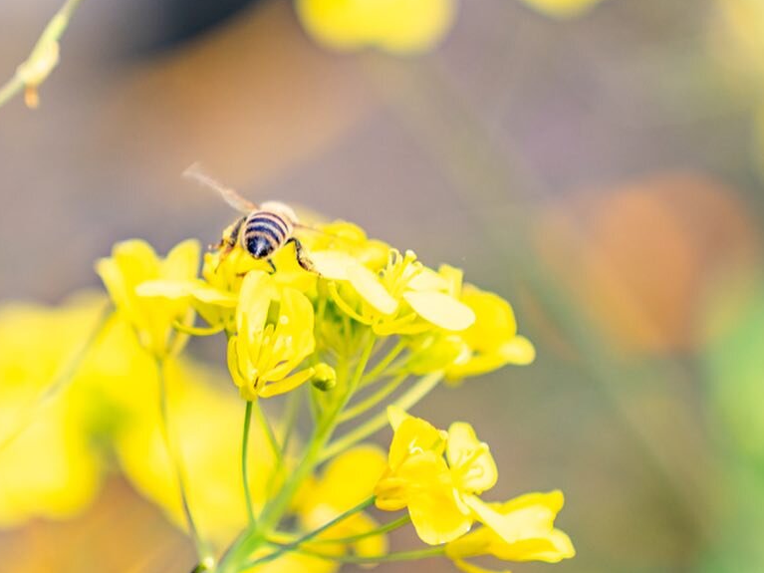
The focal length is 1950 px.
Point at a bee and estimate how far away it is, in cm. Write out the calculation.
Position in the image: (256, 225)
Endpoints: (184, 173), (315, 268)
Span in the image = √((315 - 184)² + (268 - 173)²) = 162 px
Real span ≈ 1.1 cm
Distance = focal length × real span / span in the image = 1950 × 1.1 / 162 = 13.2 cm
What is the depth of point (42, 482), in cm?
18.2
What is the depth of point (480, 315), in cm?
12.9
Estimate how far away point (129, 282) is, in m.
0.133
